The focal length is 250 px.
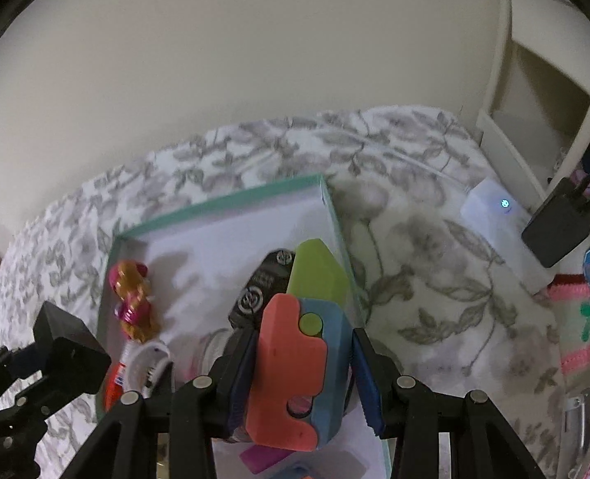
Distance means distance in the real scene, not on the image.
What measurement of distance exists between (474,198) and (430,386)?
0.17 meters

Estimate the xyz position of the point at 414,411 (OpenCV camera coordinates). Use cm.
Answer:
(3.6, 5.1, 5.7)

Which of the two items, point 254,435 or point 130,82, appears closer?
point 254,435

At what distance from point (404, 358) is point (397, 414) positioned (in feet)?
0.36

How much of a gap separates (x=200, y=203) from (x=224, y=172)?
79 millimetres

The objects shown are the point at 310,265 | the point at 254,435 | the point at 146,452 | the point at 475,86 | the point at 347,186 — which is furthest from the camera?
the point at 475,86

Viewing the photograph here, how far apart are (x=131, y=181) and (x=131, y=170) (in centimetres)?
3.7

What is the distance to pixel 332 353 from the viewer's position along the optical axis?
0.10m

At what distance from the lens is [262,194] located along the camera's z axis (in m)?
0.23

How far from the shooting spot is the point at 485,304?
0.16m

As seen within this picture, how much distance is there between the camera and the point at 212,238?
23.7cm

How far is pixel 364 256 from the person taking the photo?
204 mm

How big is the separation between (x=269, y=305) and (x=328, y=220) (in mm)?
130

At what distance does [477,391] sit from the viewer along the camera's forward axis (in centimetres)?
5.9

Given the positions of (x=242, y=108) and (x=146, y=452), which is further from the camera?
(x=242, y=108)

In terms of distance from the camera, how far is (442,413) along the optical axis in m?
0.06

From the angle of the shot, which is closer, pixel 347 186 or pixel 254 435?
pixel 254 435

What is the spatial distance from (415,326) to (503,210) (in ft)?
0.45

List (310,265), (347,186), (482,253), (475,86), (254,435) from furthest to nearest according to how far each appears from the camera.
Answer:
1. (475,86)
2. (347,186)
3. (482,253)
4. (310,265)
5. (254,435)

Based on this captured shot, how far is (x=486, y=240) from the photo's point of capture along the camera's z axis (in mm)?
190

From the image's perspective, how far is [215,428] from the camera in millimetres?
59

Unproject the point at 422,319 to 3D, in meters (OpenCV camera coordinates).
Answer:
(0.097, 0.059, 0.168)

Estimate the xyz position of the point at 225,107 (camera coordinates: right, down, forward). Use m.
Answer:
(-0.107, -0.208, 0.345)
